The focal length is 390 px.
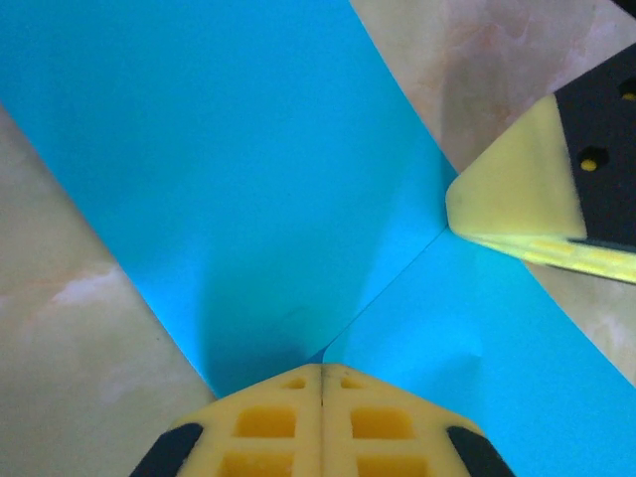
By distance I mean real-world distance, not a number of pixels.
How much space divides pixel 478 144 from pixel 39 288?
0.133 metres

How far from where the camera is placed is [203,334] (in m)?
0.089

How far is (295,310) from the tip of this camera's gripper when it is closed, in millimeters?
14

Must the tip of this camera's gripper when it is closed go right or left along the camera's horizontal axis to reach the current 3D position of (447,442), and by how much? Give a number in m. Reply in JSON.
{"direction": "right", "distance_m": 0.019}

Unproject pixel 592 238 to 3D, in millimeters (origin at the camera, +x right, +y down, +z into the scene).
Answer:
(58, 0, 82)

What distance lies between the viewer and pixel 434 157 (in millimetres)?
126

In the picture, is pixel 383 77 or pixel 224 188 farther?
pixel 383 77

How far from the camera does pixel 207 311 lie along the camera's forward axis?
0.297ft

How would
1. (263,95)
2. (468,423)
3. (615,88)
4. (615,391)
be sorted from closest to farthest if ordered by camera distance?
1. (468,423)
2. (615,88)
3. (263,95)
4. (615,391)

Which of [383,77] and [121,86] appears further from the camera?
[383,77]

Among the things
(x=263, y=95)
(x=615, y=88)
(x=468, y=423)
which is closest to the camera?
(x=468, y=423)

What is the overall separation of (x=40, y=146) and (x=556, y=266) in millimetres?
156

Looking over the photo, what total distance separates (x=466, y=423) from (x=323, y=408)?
2.4 centimetres

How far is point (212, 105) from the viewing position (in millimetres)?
102

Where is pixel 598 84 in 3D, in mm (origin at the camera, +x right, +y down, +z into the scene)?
(64, -35, 88)

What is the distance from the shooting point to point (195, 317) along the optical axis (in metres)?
0.090

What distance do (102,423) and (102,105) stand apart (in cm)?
7.1

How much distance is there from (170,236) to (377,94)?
0.076 metres

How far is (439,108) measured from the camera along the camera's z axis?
0.132 m

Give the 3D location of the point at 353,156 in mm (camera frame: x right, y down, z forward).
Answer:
(10, -24, 114)

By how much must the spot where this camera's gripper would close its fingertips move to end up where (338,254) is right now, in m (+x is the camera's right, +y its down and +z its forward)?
(0.004, -0.025, 0.010)

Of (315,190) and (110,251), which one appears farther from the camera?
(315,190)

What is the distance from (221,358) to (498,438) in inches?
3.23

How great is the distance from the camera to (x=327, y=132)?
0.370 ft

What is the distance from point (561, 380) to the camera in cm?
12.3

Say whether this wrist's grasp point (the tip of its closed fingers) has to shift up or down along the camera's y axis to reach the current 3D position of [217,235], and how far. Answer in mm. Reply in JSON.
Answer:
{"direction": "up", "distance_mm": 31}

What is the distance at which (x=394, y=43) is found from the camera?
5.15 inches
